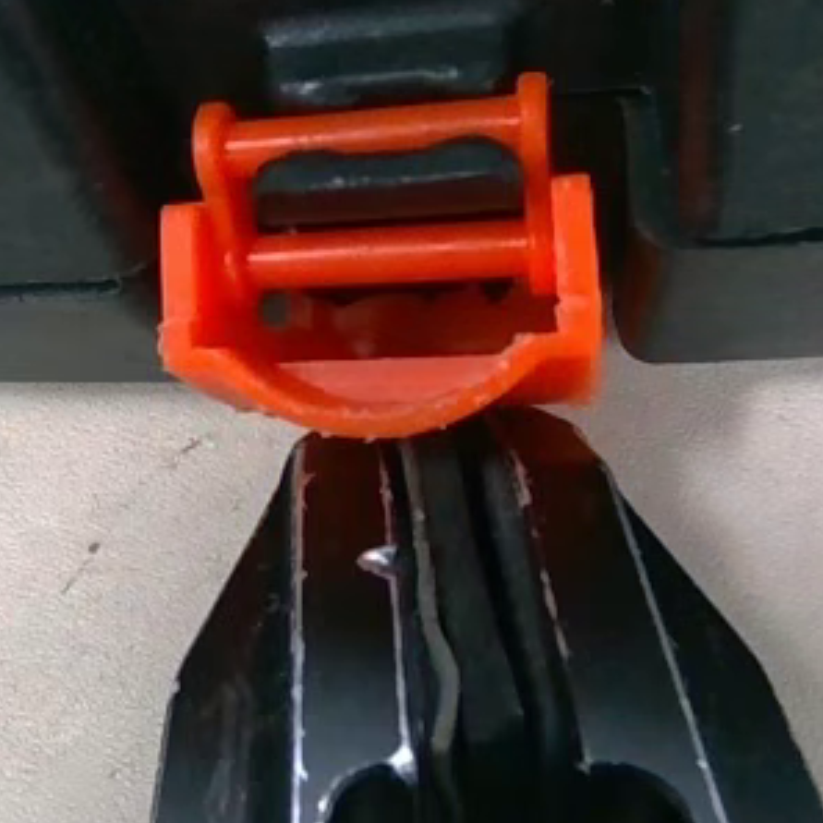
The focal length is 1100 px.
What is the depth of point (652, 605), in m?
0.066
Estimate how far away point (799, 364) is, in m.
0.095
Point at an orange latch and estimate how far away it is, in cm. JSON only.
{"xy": [369, 356], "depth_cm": 7.7}
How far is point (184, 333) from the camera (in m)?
0.068
